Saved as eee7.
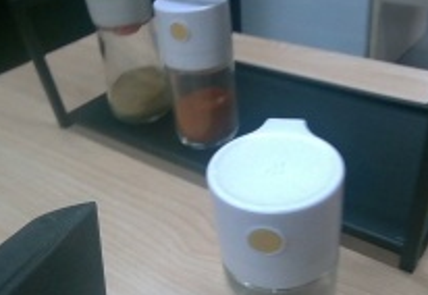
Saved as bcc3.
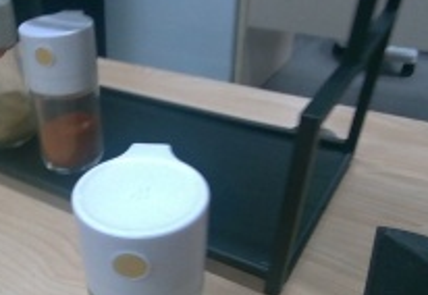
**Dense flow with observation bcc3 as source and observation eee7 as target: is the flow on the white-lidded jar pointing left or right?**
Right.

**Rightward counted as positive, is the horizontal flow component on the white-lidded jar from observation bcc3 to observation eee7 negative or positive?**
Positive.

